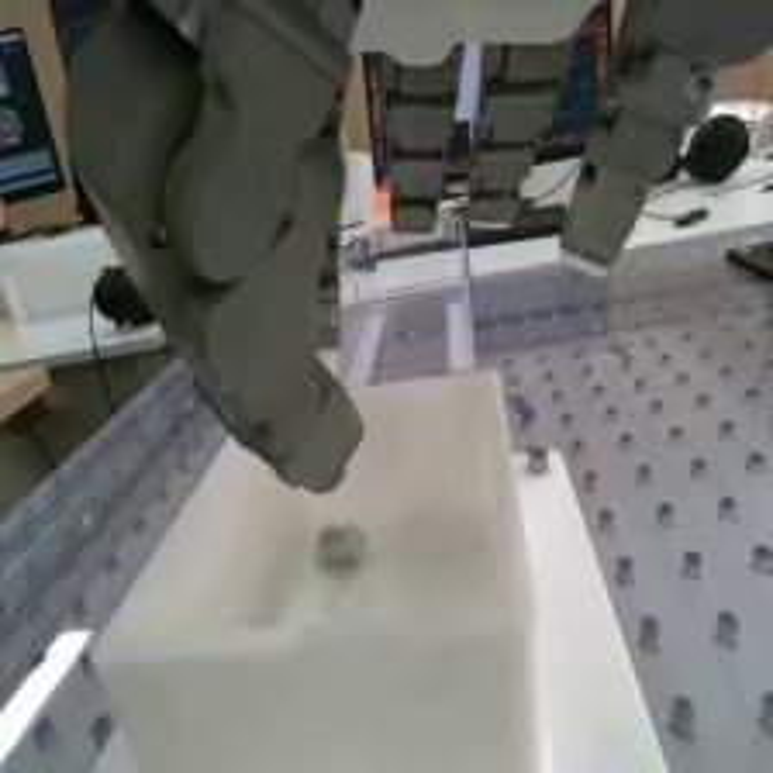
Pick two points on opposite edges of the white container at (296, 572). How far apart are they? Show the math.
Actual span ≈ 10.1 cm
Endpoints: (146, 572), (526, 572)
Span in the image = 526 - 146 = 380 px
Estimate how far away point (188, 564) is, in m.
0.138
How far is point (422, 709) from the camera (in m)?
0.107
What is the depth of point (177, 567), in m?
0.134
